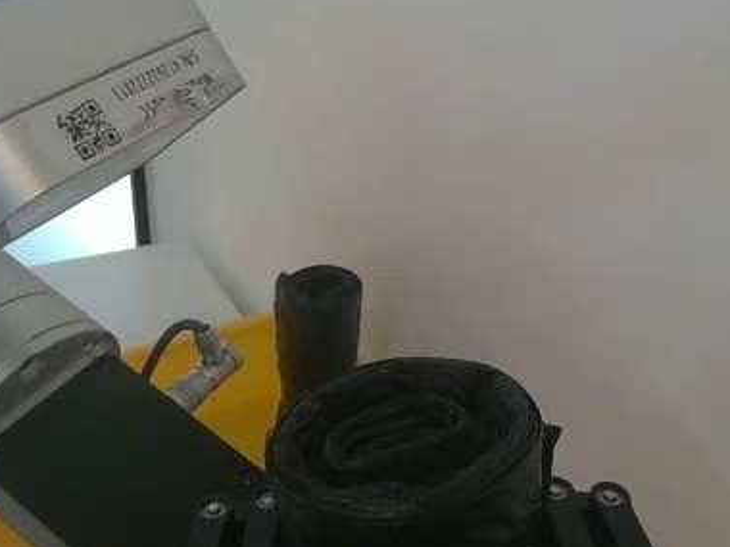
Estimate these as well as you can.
Q1. Where along the depth axis is pixel (663, 215), counting from the camera (centimetres)? No need to be exact.
A1. 27

Q2. Where along the depth axis is pixel (619, 98), counting from the camera (centimetres)? No need to be exact.
A2. 28

Q3. Where along the depth axis is pixel (535, 336), counting from the camera (centimetres)? No need to be exact.
A3. 35

Q4. Where along the depth axis is pixel (139, 269), counting from the camera (centimetres)? No need to be exact.
A4. 74

Q5. Where along the depth axis is pixel (492, 93), counting from the camera (centimetres)? No need to be exact.
A5. 34

Q6. Where along the depth axis is pixel (371, 96), counting from the camera (centimetres)? No need to be exact.
A6. 44

Q7. i need the depth for pixel (575, 311)
(Unit: centimetres) No need to be exact.
A7. 32

Q8. Can you measure pixel (575, 311) to pixel (492, 93) (centimetres)? No need to be exact.
A8. 11

